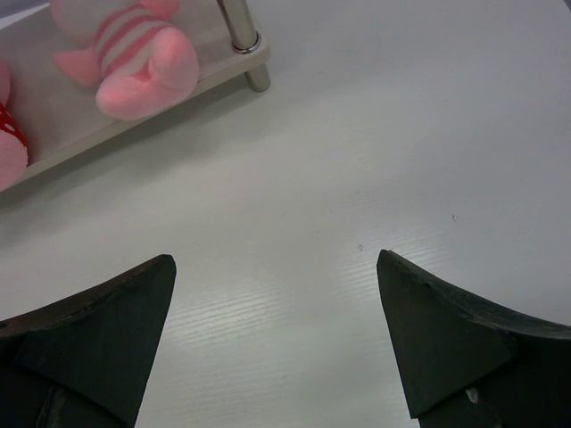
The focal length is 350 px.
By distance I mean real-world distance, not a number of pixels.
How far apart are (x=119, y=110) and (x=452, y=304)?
0.283 m

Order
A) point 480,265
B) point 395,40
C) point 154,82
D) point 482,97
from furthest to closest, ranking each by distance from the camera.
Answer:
point 395,40
point 482,97
point 480,265
point 154,82

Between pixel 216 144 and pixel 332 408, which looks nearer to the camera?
pixel 332 408

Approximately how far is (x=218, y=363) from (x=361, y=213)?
0.637 feet

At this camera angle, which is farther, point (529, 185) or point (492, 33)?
point (492, 33)

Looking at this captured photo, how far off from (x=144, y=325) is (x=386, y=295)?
0.292 feet

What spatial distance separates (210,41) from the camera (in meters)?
0.351

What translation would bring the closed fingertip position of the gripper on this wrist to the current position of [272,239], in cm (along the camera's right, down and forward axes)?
(-0.9, 0.3, 20.0)

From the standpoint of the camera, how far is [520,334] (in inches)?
2.47

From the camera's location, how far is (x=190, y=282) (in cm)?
34.9

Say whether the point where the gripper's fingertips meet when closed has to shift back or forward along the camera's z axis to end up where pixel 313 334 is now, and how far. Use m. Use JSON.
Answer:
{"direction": "forward", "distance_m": 0.167}

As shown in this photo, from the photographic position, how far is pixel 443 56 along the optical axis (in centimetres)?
37.8

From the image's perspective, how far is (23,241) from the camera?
1.295ft

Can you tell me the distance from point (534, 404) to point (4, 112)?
0.413 metres

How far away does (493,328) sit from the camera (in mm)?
69

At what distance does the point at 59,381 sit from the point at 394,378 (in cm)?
28.0

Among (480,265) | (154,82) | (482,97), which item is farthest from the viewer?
(482,97)

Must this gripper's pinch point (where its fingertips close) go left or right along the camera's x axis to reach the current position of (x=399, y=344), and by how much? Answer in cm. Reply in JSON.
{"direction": "right", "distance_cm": 4.4}

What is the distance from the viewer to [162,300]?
0.135 meters

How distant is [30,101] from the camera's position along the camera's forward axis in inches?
14.37

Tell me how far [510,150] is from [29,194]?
526 millimetres

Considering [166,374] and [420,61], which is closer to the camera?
[166,374]

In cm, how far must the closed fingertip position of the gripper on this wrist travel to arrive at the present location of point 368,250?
19.9

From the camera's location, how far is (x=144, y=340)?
0.387 feet

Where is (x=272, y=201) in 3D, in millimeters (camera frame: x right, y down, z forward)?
(-15, -16, 360)

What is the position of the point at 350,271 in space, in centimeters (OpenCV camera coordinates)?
(5.9, 5.1, 32.8)

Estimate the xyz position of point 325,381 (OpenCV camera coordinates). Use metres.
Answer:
(0.033, 0.143, 0.304)
